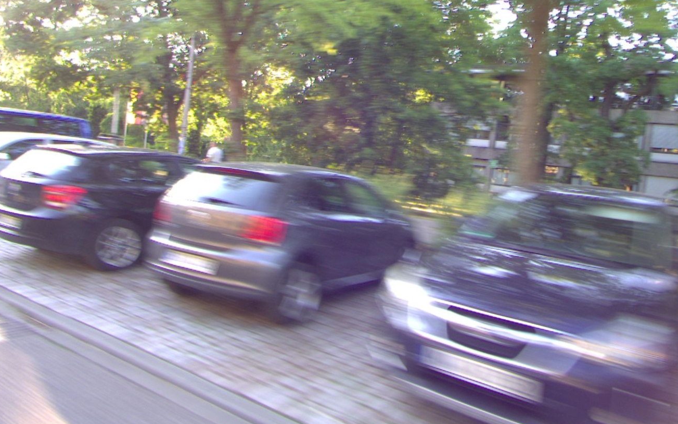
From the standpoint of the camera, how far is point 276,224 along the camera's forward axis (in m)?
4.60

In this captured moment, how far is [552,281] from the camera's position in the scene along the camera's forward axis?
3043mm

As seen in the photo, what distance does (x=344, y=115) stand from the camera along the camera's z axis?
61.8 feet

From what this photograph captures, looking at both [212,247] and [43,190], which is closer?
[212,247]

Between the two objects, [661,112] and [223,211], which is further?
[661,112]

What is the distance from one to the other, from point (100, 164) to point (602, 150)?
91.1ft

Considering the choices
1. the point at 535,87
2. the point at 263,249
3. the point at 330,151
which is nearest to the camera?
the point at 263,249

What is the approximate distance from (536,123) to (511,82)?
28.8 inches

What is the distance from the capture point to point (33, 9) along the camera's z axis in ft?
74.2

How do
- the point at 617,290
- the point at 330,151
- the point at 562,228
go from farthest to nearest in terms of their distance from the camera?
the point at 330,151 → the point at 562,228 → the point at 617,290

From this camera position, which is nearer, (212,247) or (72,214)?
(212,247)

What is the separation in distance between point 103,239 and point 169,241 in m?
1.67

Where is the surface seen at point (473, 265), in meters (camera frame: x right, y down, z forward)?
(0.90, 0.34, 3.39)

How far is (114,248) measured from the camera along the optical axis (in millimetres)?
6396

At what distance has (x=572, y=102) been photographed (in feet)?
88.4

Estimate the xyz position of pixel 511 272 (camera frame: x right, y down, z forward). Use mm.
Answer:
(1090, 365, 3163)

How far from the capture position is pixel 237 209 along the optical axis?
472 cm

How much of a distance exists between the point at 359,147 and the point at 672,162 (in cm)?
2916

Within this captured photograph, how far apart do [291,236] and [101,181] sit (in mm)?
2756

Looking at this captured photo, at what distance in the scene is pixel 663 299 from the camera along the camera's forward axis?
2.88 metres

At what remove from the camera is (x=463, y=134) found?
18.3 metres

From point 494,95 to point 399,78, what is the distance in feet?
13.6

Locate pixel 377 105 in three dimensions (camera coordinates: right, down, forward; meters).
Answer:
(1.51, -3.97, 19.68)
